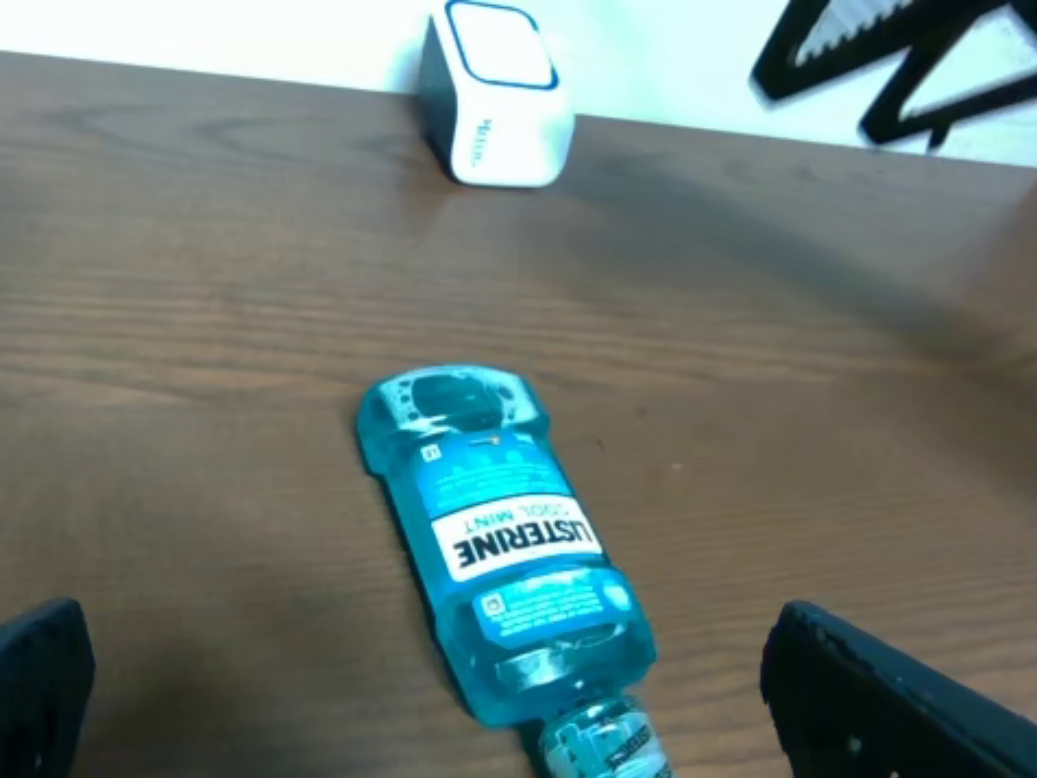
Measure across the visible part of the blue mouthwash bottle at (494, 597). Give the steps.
True span ≈ 6.2 cm
Endpoints: (436, 625), (601, 548)
Span in pixels = √((601 − 436)² + (625 − 548)²) = 182 px
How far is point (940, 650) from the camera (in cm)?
28.6
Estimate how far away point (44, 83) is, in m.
0.47
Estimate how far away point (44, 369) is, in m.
0.29
